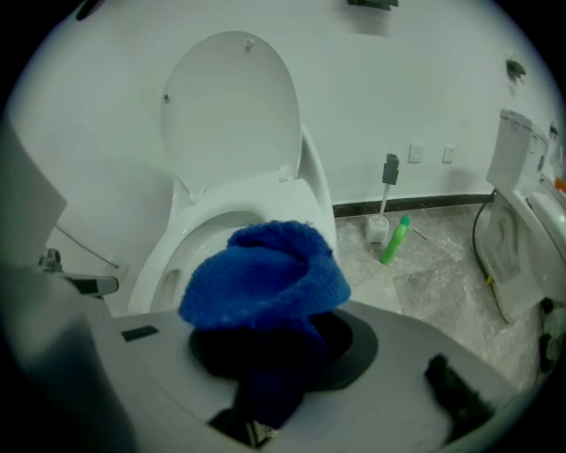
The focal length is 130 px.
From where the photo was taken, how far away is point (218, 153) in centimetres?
28.1

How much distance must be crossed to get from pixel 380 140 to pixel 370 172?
15.4 centimetres

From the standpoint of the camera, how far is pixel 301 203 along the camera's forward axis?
0.645 ft

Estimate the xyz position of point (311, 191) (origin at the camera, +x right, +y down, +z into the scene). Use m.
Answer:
(0.044, -0.054, 0.208)

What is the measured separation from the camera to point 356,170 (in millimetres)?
555

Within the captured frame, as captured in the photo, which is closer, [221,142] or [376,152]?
[221,142]

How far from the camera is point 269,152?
0.264 meters

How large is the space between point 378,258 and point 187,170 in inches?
30.60

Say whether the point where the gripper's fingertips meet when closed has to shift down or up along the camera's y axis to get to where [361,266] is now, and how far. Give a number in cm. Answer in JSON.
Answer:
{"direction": "down", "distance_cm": 12.6}

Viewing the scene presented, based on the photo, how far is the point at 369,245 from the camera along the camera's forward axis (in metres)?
0.569

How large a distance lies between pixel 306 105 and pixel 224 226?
0.525 metres

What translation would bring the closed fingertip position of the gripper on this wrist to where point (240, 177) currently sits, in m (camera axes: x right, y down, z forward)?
(-0.097, -0.168, 0.197)

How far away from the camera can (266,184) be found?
26.2 cm

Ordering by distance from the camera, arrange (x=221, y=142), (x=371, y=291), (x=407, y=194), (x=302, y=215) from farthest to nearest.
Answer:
(x=407, y=194), (x=371, y=291), (x=221, y=142), (x=302, y=215)

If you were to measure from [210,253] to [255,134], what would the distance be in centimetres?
31.1

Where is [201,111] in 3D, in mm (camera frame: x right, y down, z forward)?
(-199, -274, 231)

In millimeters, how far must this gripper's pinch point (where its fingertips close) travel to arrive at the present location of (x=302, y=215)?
105

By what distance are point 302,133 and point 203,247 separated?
1.179 feet

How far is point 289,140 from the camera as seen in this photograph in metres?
0.240

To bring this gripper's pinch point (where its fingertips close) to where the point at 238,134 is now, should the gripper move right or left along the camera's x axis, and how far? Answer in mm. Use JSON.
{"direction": "left", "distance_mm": 94}

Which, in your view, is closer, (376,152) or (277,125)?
(277,125)

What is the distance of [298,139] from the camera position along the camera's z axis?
23.5 cm

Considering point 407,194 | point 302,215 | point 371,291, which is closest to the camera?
point 302,215

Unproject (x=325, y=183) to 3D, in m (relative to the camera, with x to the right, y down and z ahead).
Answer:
(0.071, -0.071, 0.216)

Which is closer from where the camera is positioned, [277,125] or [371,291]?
[277,125]

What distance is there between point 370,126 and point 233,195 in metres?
0.595

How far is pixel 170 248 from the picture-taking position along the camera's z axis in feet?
0.769
